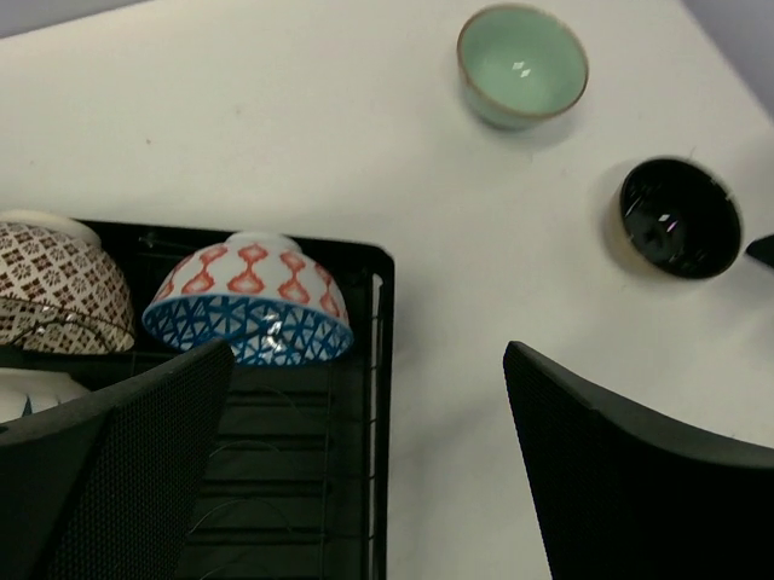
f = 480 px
If the hand sits mid-frame, which side of it, right or left, has more room to spare because of the glossy black bowl at (x=681, y=222)?
A. left
B. right

A

Pushing it toward the image centre, which direction does the brown lattice bowl at (x=65, y=305) go: left or right?
A. left
B. right

B

